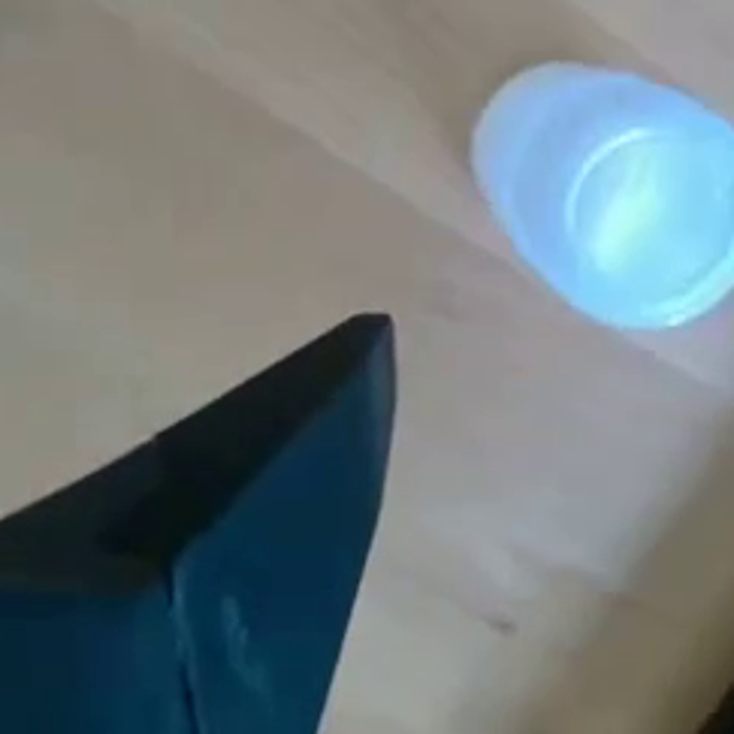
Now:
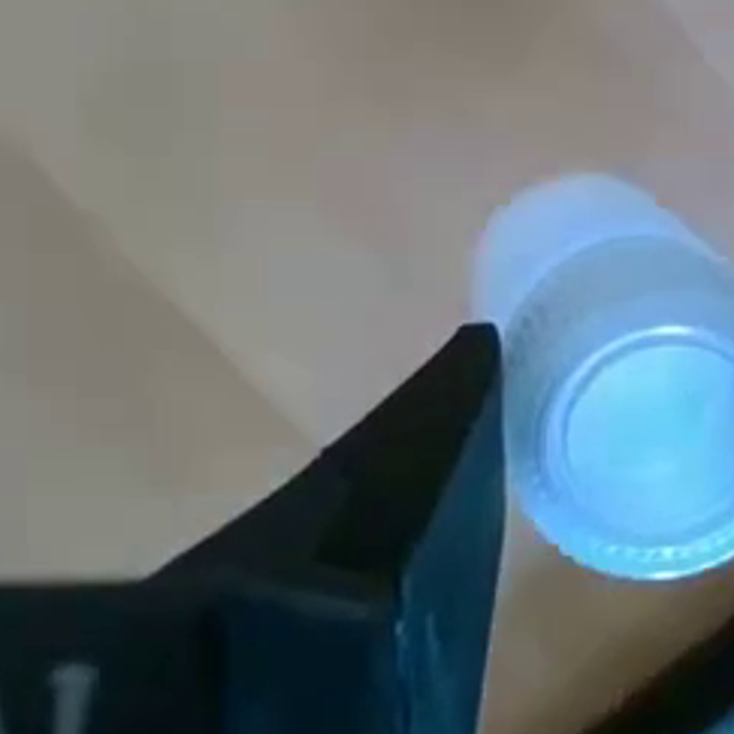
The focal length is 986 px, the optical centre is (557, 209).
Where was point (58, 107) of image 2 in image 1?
out of view
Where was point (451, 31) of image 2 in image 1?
[304, 318]
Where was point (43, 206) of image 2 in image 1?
hidden
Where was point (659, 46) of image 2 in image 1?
[484, 270]
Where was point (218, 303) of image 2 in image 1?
hidden
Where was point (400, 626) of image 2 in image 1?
on the gripper
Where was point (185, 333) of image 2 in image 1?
hidden
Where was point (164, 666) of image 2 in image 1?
on the gripper
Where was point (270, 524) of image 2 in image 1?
on the gripper
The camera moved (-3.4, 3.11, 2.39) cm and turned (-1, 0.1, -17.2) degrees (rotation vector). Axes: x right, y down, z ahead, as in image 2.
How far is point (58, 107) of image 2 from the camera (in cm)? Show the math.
Same point in image 1: out of view, so can't triangulate
Depth ~ 15.5 cm
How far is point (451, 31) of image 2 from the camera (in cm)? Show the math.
Same point in image 1: (304, 318)
Lens distortion: small
Without the rotation = (304, 318) rotated by (1, -0.1, 17.2) degrees = (284, 221)
Parallax in y = 221 - 31 = 190 px
Pixels from centre = 221 - 209 = 12 px
Depth = (focal length * move down - pixels from centre * move ahead) / parallax = (986 * 3.11 - 12 * 2.39) / 190 = (3066.46 - 28.68) / 190 = 3037.78 / 190 = 16.0 cm
